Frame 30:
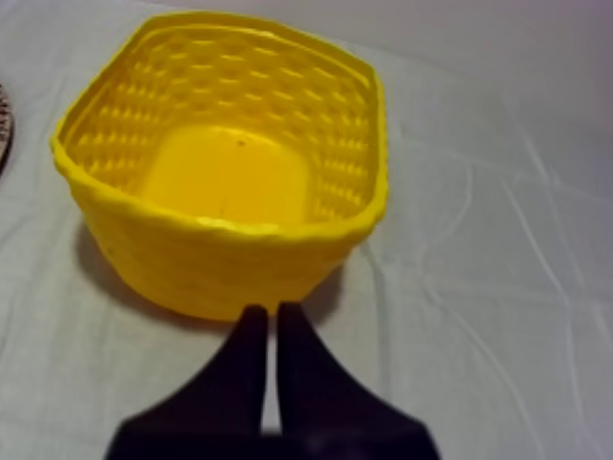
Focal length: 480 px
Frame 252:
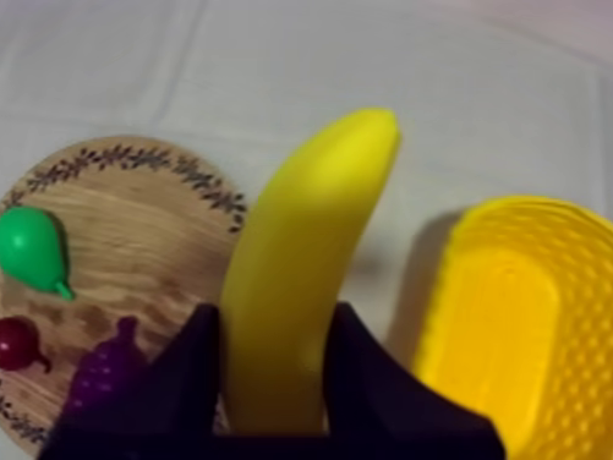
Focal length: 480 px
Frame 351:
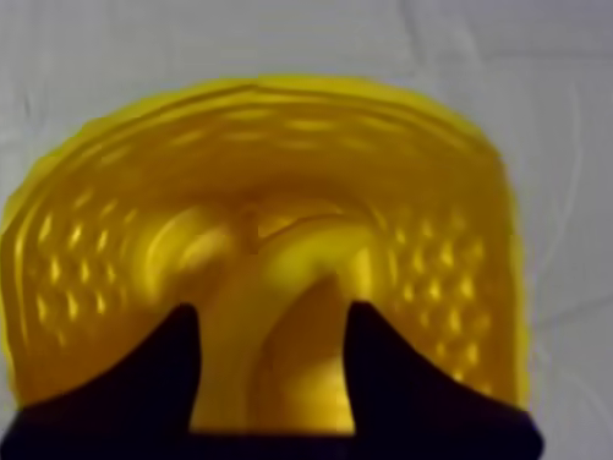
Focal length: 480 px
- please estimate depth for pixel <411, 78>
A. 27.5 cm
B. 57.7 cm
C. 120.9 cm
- A
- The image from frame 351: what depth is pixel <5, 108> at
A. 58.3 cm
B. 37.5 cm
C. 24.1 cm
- C
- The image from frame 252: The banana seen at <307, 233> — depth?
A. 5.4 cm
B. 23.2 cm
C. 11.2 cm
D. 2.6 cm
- C
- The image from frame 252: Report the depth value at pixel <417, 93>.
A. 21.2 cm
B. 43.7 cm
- B
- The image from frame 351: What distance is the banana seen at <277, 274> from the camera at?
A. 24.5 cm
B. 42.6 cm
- A
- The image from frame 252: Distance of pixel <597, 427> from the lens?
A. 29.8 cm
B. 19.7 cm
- A
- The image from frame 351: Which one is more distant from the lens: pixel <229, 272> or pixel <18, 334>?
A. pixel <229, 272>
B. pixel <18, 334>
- A
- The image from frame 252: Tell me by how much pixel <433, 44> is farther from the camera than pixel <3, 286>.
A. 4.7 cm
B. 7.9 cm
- B
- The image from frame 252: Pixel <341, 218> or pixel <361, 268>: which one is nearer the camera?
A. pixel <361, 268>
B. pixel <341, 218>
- B
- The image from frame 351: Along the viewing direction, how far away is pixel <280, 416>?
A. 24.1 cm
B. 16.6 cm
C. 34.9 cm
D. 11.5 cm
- A
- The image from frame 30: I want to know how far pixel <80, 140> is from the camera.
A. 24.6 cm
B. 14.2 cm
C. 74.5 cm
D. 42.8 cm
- A
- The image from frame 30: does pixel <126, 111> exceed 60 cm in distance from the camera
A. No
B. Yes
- A
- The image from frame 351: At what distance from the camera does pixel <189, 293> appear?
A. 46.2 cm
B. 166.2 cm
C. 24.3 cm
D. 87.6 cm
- C
